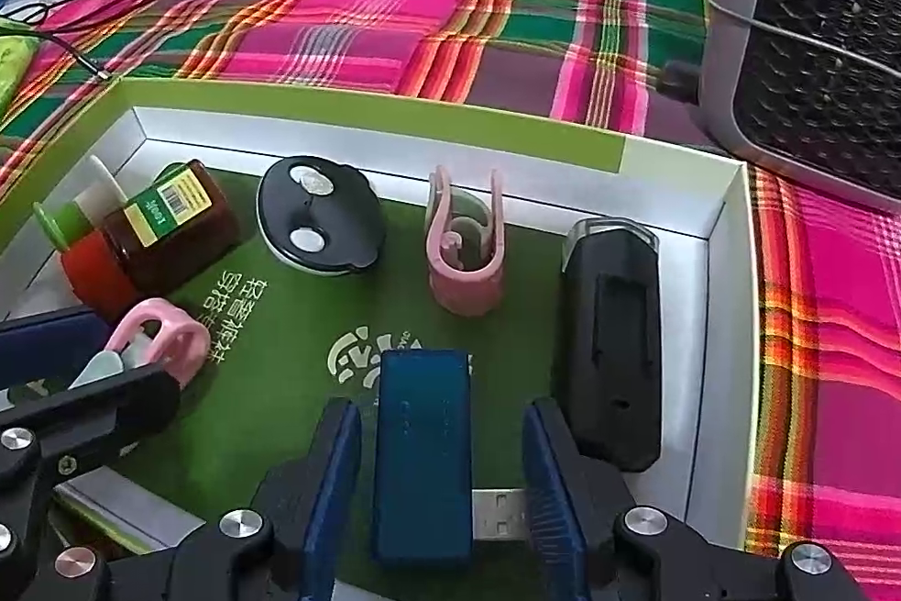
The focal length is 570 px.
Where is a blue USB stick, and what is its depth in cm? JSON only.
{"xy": [423, 465], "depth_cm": 11.8}
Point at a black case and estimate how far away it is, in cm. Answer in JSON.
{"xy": [612, 337], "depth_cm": 12.9}
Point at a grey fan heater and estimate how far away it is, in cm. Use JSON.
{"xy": [862, 24], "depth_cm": 12.8}
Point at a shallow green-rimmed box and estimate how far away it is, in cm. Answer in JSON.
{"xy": [385, 121], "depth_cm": 17.9}
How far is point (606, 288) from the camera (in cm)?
13.6
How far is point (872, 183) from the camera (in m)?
0.160
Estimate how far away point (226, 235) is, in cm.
17.2
